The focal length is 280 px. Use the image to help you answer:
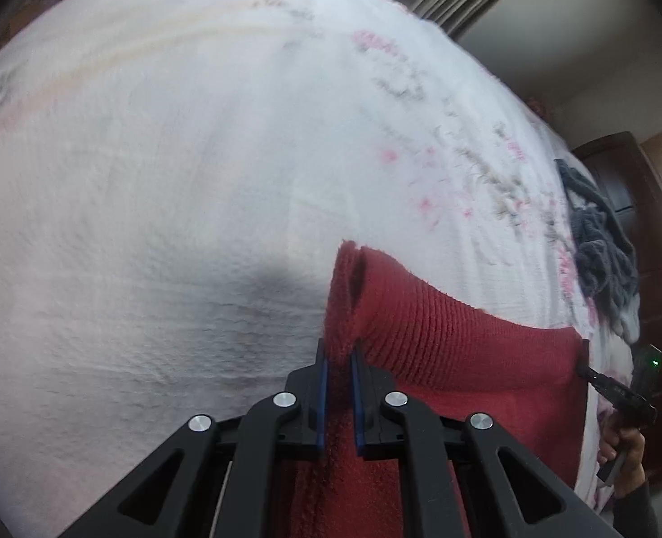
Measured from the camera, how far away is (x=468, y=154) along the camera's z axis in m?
0.355

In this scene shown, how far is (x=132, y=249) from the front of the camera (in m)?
0.113

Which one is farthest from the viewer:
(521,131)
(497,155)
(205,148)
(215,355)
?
(521,131)

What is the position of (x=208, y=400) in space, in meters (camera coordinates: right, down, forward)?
(-0.057, 0.061, 0.109)

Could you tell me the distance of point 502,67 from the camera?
0.991 meters

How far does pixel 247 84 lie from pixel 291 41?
0.128m

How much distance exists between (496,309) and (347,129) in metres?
0.244

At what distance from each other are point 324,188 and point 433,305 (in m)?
0.114

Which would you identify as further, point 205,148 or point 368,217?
point 368,217

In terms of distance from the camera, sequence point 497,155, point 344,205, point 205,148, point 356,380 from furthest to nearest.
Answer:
point 497,155, point 344,205, point 205,148, point 356,380

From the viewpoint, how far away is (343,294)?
123mm

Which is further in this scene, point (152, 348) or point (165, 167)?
point (165, 167)

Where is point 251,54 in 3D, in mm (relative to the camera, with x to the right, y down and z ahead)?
(-82, -218, 208)

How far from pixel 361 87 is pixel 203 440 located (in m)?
0.351

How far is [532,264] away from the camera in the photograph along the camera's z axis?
350 millimetres

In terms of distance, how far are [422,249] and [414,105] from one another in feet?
0.770

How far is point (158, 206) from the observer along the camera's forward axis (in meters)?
0.128

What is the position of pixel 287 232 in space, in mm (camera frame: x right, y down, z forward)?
(-27, -22, 168)

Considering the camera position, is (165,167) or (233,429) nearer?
(233,429)

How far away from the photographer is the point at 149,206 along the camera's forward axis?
125mm

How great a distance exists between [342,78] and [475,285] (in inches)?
10.81

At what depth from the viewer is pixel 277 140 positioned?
190 mm

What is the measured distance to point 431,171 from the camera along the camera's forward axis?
0.285 metres
